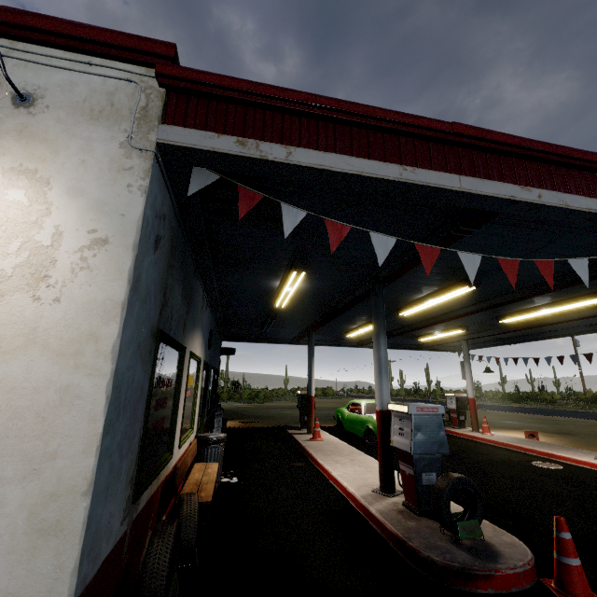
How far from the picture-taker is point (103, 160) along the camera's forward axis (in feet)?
7.98

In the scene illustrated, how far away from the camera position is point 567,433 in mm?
13258

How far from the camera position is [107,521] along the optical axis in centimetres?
215

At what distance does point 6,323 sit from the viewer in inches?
78.6

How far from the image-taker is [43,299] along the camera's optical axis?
208 cm

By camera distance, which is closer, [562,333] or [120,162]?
[120,162]

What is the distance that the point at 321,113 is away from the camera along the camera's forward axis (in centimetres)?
296

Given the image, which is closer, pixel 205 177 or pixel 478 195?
pixel 205 177

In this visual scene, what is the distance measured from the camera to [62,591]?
5.59 ft

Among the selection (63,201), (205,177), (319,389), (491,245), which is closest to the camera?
(63,201)

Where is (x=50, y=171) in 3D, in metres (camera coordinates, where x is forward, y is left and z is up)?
(2.32, 1.93, 0.99)

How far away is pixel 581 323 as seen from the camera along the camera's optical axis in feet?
35.0

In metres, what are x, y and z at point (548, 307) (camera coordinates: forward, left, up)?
(8.27, -6.91, -0.25)

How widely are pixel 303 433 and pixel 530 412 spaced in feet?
67.9

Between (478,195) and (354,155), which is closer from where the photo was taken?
(354,155)

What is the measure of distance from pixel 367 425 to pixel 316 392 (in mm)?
44859

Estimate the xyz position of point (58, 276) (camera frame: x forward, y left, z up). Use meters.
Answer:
(2.14, 1.72, 0.16)

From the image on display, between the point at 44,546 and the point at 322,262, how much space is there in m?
5.01

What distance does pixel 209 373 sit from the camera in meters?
9.53

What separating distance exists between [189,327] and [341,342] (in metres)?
12.2

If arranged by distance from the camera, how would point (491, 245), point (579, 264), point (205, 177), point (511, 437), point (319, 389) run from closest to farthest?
point (205, 177), point (579, 264), point (491, 245), point (511, 437), point (319, 389)

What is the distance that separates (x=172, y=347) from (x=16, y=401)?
212cm

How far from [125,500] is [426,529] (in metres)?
3.74
